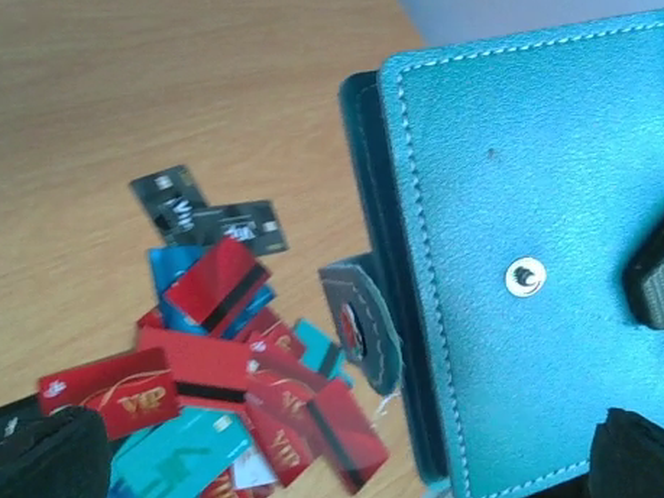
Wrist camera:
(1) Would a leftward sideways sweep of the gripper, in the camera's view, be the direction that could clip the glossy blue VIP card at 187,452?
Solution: Yes.
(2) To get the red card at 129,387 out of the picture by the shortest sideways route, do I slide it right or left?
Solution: Left.
